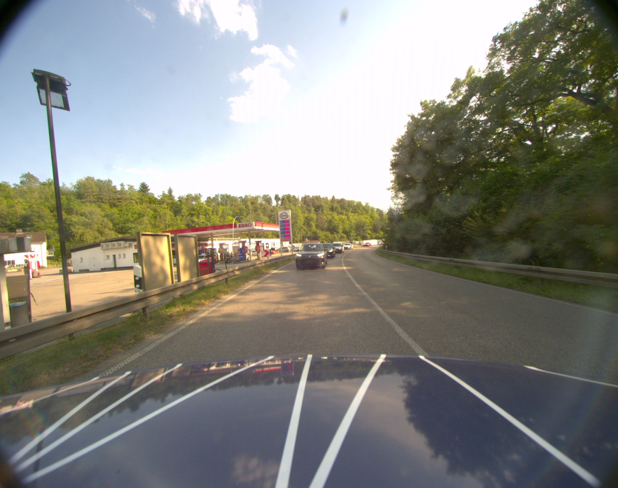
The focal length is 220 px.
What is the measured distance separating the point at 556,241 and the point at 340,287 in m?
8.15

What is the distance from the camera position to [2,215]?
62.2 m

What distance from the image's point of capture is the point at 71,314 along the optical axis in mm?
8113

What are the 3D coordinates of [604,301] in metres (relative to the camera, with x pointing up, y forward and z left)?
(-1.25, 4.88, -6.61)

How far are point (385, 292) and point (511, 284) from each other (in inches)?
159

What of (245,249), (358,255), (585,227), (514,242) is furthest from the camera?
(245,249)

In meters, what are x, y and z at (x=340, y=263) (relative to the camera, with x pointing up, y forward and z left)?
(-1.39, 17.38, -2.40)

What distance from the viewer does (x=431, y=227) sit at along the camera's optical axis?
1549cm

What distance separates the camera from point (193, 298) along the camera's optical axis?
7180 millimetres

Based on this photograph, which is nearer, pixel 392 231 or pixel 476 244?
pixel 476 244

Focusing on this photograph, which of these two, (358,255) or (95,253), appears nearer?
(358,255)

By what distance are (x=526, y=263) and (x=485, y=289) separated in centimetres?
337

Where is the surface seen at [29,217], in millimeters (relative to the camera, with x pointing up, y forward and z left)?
(8621, 64837, 83939)

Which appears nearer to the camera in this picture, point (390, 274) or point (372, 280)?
point (372, 280)

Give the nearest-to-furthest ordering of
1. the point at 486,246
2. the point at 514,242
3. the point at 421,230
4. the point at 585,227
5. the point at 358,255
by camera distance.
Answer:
the point at 585,227 → the point at 514,242 → the point at 486,246 → the point at 421,230 → the point at 358,255

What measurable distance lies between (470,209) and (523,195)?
3.32 m

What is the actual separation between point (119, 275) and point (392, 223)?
3431 cm

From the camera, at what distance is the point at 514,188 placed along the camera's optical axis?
15358mm

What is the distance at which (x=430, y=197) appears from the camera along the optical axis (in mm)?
24190

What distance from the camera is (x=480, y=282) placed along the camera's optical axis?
26.8ft

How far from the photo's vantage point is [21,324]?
18.1ft

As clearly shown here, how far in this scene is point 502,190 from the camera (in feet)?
51.6

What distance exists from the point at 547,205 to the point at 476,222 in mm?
5246
